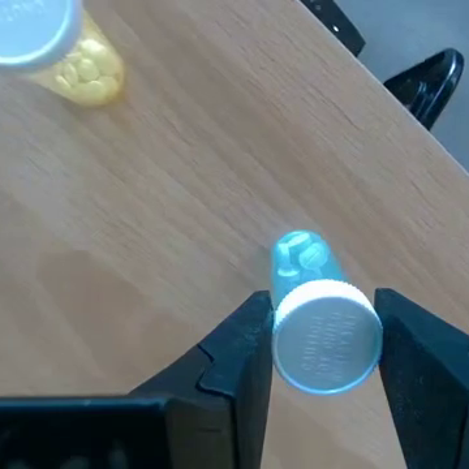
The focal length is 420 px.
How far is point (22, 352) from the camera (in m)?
0.149
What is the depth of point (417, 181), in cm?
17.2
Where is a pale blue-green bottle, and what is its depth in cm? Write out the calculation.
Location: (310, 306)
Edges: (275, 313), (374, 310)
Apparent size = sqrt((374 - 275)^2 + (313 - 310)^2) = 99 px
True size ≈ 2.2 cm
Distance from the camera = focal length * true size / apparent size = 420 * 2.2 / 99 = 9.3 cm
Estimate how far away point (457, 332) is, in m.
0.079
